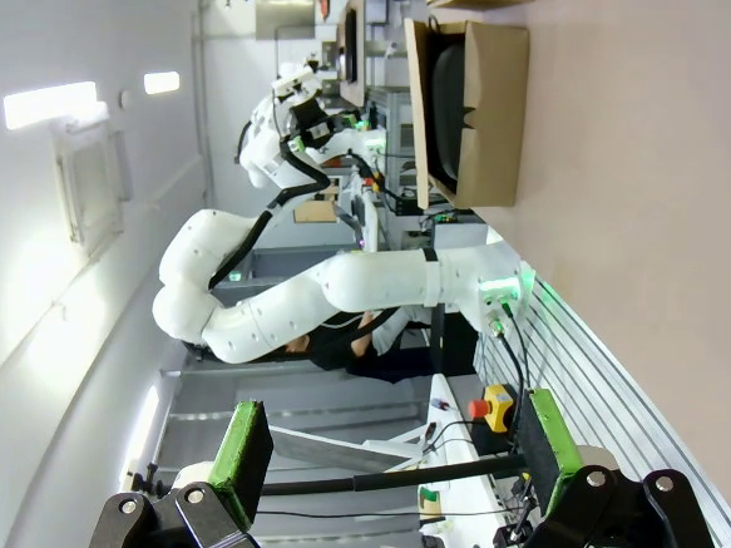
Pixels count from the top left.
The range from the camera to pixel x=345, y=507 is 2.81 m.
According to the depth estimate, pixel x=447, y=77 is 0.58 m from the camera.
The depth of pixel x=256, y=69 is 5.26 m.
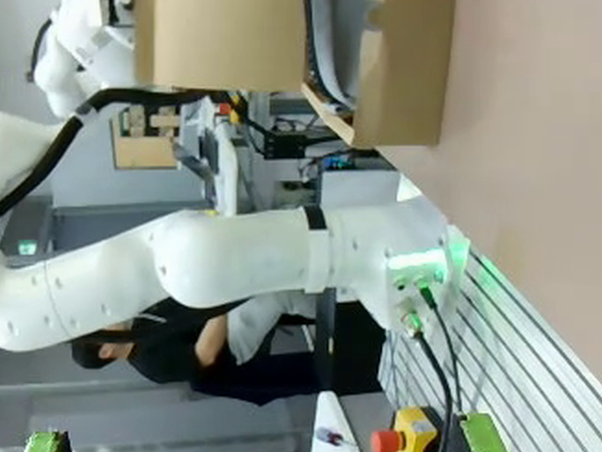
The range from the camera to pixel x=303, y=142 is 2.52 m.
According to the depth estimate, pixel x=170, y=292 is 0.84 m from the camera.
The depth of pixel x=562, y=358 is 0.66 m.
